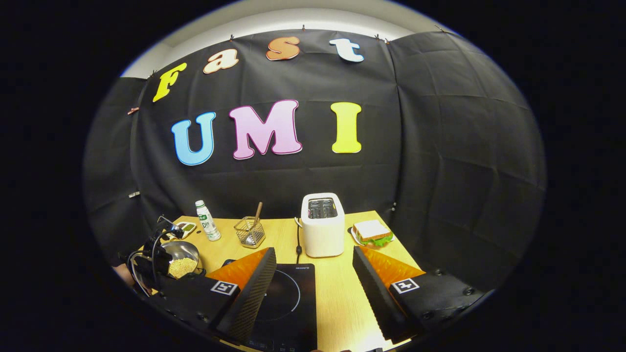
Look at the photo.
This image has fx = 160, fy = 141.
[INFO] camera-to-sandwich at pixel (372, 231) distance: 475 millimeters.
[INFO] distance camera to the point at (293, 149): 783 millimeters.
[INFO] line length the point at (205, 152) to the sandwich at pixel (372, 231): 913 millimeters.
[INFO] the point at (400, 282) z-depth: 62 millimeters.
